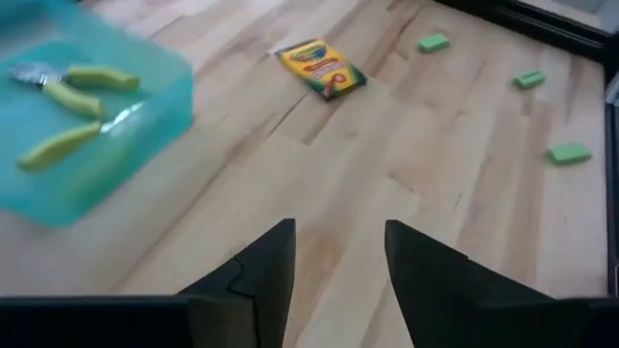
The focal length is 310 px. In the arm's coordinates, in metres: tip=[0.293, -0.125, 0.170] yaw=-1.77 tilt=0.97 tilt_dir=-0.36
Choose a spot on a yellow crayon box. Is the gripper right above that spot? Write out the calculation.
Yellow crayon box: at (310, 58)
Spot straight below the gripper: (278, 320)
Offset right in the picture ≈ 0.022 m
Offset up in the picture ≈ 0.318 m
Picture right, in the arm's axes = (cos(yaw), sin(yaw)) = (cos(-1.77), sin(-1.77)) = (-0.198, -0.980)
Picture up, in the arm's axes = (-sin(yaw), cos(yaw)) = (0.980, -0.198)
Move = offset right · picture right + offset up · picture up = 0.022 · (-0.198, -0.980) + 0.318 · (0.980, -0.198) = (0.307, -0.085) m
Target = tip + move = (0.293, -0.125) + (0.307, -0.085) = (0.600, -0.210) m
Length of the move = √(0.307² + (-0.085)²) = 0.319 m
Lined up (within 0.02 m)? 0.319 ≥ 0.02, so no
